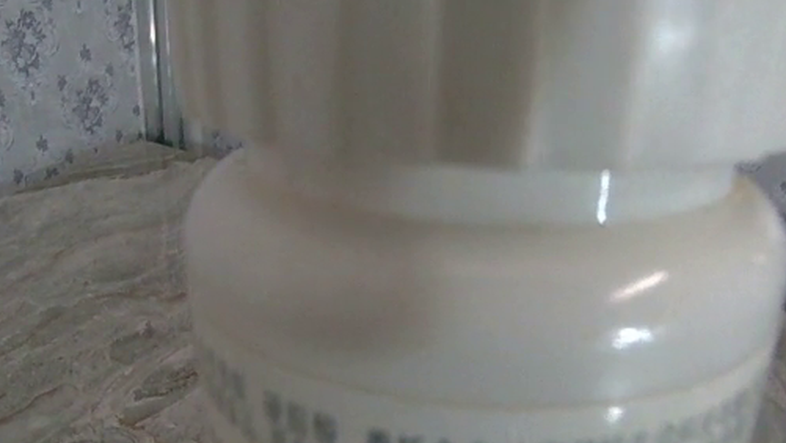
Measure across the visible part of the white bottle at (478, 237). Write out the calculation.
Physical size ≈ 5.4 cm
Edges: (187, 237), (782, 237)
Size in pixels = 782 - 187 = 595 px
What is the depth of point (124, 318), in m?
0.361
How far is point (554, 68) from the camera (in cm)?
4.4
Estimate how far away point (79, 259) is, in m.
0.403
